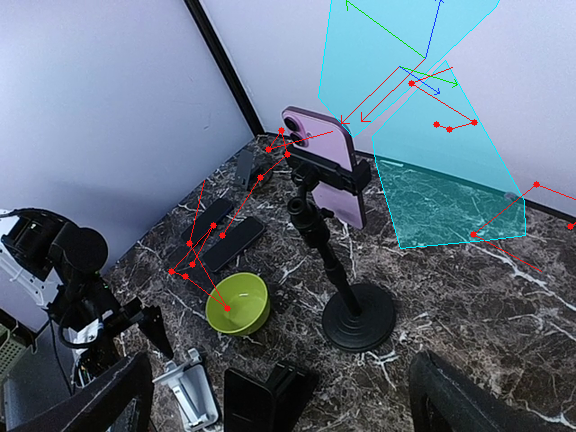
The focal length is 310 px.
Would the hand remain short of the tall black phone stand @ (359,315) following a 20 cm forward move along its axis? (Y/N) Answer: Y
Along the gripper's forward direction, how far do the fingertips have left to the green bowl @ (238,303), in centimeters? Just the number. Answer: 34.2
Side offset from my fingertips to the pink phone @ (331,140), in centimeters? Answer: right 4.2
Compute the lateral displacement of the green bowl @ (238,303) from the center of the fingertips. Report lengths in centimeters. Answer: left 7.3
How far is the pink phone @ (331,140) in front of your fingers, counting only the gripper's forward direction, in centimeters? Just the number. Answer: 18.9
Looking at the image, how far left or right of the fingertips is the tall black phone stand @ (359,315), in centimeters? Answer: right 11.4
